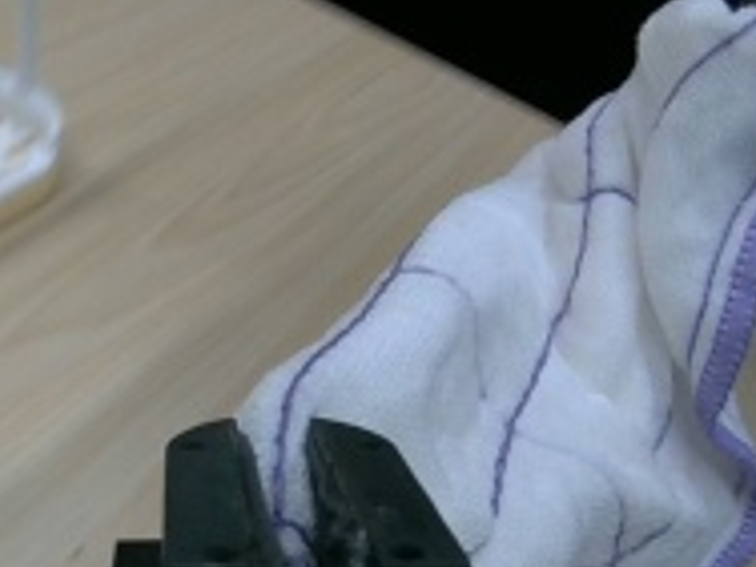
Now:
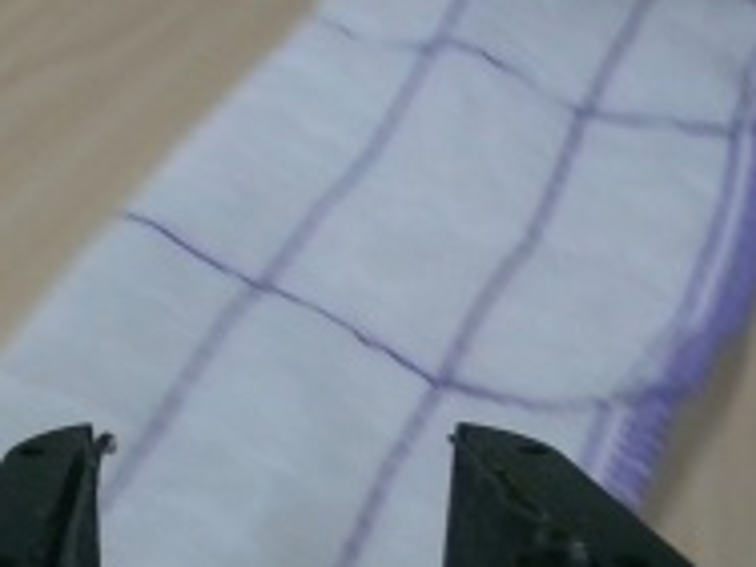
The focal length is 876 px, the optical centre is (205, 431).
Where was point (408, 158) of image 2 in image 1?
hidden
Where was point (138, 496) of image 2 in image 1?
out of view
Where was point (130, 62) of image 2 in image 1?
[118, 346]
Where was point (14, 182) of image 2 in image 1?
[16, 443]
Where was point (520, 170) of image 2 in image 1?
hidden
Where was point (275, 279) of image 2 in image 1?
out of view
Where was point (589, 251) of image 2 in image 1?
out of view
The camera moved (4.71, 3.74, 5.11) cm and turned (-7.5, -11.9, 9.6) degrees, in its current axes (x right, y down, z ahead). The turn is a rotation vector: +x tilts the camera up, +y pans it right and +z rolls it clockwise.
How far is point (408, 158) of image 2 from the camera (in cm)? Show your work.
Match in image 1: hidden, so can't triangulate
Estimated depth ≈ 22.6 cm
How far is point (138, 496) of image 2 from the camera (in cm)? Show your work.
Match in image 1: out of view, so can't triangulate
Estimated depth ≈ 17.6 cm
